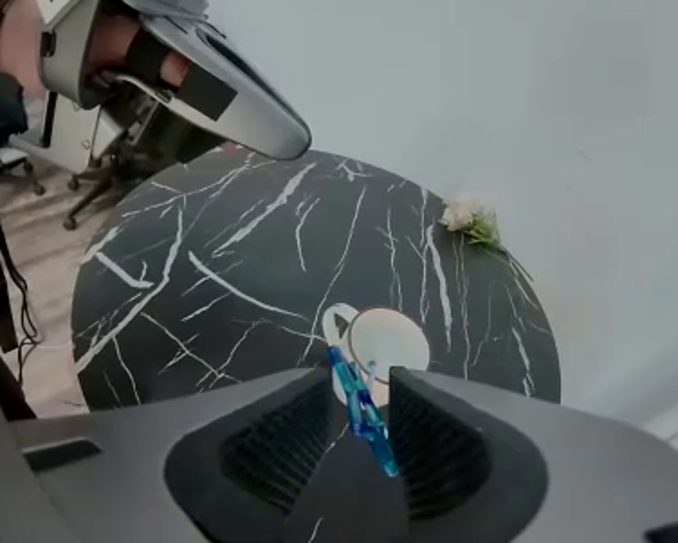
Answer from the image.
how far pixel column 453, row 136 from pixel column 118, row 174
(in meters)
1.674
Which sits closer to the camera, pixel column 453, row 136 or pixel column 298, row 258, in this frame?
pixel column 298, row 258
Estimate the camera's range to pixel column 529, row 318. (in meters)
0.482
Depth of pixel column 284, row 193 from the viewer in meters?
0.544
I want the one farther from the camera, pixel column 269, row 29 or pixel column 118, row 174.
pixel column 118, row 174
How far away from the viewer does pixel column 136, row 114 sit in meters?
0.144
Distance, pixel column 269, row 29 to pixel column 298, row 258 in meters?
1.121
